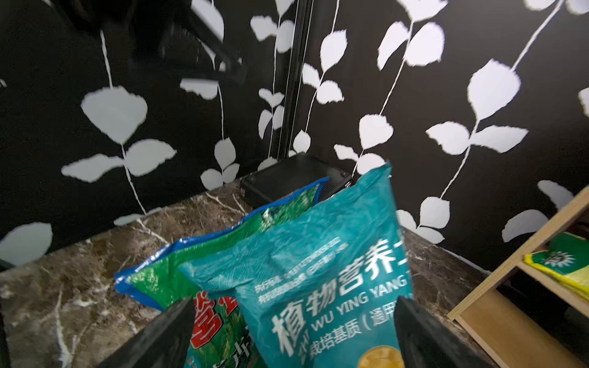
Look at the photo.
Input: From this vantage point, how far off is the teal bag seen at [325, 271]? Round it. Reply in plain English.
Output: The camera sees the teal bag seen at [325, 271] at a depth of 15 centimetres.
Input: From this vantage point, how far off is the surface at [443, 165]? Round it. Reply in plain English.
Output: The camera sees the surface at [443, 165] at a depth of 52 centimetres.
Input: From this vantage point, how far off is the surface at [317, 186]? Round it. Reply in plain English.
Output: The camera sees the surface at [317, 186] at a depth of 23 centimetres.
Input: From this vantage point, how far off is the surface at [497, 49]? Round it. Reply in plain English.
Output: The camera sees the surface at [497, 49] at a depth of 40 centimetres.
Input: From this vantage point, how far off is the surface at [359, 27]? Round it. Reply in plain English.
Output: The camera sees the surface at [359, 27] at a depth of 54 centimetres.
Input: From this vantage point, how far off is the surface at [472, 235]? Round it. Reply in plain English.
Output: The camera sees the surface at [472, 235] at a depth of 52 centimetres.
